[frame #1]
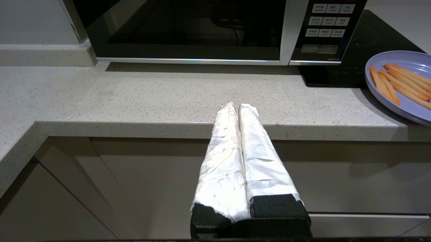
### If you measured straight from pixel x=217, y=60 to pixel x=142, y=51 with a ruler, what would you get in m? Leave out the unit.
0.143

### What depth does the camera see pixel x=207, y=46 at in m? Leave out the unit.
0.400

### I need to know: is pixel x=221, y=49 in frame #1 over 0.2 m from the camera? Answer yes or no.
Yes.

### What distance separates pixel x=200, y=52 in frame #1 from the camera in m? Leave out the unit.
0.406

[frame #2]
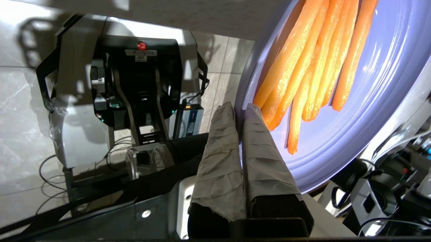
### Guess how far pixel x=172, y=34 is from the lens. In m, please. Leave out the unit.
0.834

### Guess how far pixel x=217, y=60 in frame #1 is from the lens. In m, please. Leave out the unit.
0.414

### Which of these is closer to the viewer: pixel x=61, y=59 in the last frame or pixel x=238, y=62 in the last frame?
pixel x=61, y=59 in the last frame

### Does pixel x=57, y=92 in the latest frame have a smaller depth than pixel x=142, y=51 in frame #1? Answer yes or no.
No.

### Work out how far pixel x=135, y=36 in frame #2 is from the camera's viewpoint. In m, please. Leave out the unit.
0.776

